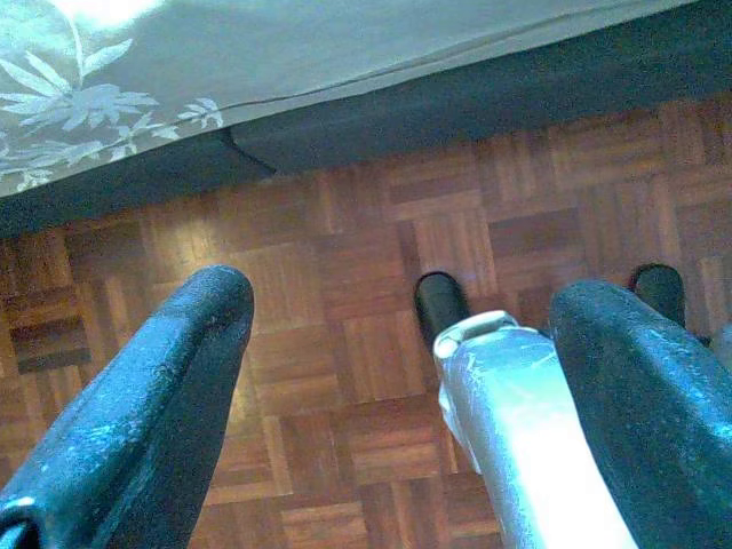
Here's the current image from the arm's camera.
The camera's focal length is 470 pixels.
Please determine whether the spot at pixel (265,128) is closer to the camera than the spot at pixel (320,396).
yes
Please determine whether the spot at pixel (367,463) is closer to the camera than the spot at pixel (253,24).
no
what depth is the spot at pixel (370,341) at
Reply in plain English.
Looking through the camera, the spot at pixel (370,341) is about 0.685 meters away.
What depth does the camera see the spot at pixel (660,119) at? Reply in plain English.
Measured from the camera, the spot at pixel (660,119) is 0.627 meters away.
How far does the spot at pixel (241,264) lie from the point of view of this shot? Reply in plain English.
Judging by eye, the spot at pixel (241,264) is 0.693 meters from the camera.
